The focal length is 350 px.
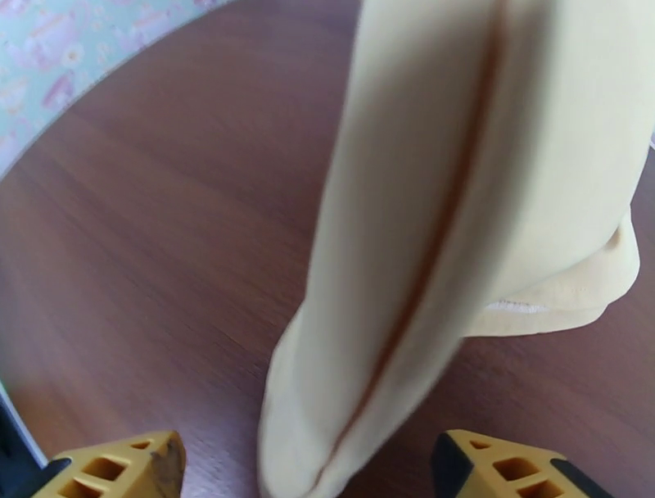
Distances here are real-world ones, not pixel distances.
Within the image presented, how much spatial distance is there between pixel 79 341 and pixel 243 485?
0.134 metres

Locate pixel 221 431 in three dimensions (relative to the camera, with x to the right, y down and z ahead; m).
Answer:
(-0.050, 0.081, 0.157)

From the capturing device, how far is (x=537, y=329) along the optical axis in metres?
0.179

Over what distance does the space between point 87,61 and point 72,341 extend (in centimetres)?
43.1

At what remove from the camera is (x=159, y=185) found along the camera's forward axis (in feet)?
0.740

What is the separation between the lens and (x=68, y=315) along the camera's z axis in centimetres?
18.1

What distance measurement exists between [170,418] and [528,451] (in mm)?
165

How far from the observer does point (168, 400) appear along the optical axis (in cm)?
16.2

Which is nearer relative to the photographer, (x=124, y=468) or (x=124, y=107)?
(x=124, y=468)

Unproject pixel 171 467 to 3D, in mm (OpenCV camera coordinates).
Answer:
(-41, 53, 75)

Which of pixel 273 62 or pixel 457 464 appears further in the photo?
pixel 273 62

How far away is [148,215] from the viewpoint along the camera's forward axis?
21.4 cm

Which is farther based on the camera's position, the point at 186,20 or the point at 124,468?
the point at 186,20

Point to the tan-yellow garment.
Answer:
(458, 205)

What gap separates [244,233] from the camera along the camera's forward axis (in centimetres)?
20.7

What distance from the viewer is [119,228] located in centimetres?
21.0

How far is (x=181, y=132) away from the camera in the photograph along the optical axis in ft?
0.825

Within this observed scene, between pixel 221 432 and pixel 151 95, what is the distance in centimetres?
31.3
